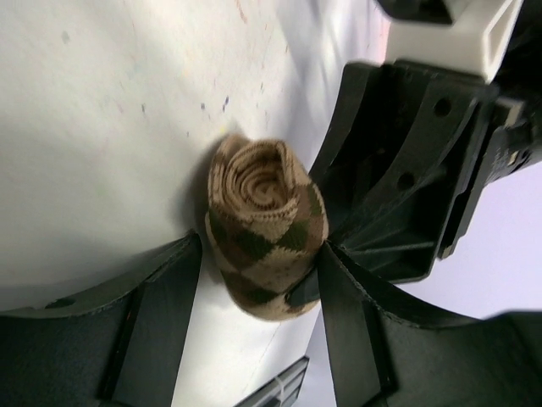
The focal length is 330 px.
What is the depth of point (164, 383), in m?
0.106
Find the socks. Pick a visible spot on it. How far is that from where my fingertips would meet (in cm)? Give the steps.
Where the fingertips would meet: at (256, 245), depth ≈ 14.9 cm
Socks: at (267, 228), depth ≈ 12.6 cm
Ahead = object depth - fingertip depth = 12.6 - 14.9 = -2.3 cm
Right of the fingertips ≈ 0.5 cm
Down from the fingertips ≈ -0.9 cm
Straight-line distance = √(ahead² + right² + down²) = √((-2.3)² + 0.5² + (-0.9)²) = 2.5 cm
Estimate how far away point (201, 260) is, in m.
0.163
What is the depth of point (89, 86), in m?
0.086
